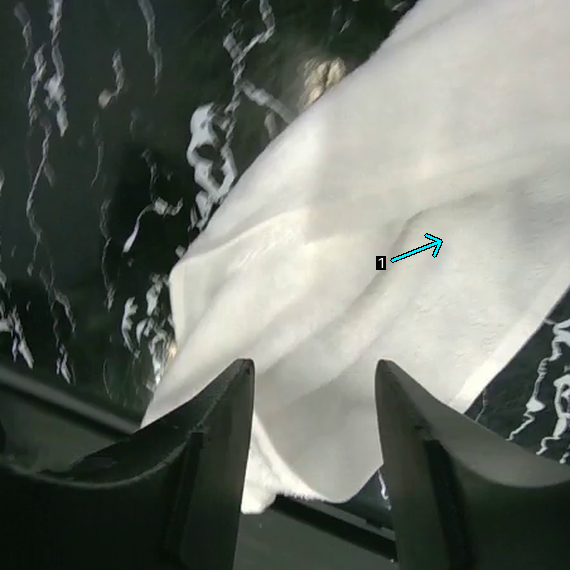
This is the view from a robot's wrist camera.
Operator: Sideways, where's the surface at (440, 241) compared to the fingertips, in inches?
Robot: 2.1 in right
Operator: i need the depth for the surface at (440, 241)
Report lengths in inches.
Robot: Around 8.2 in
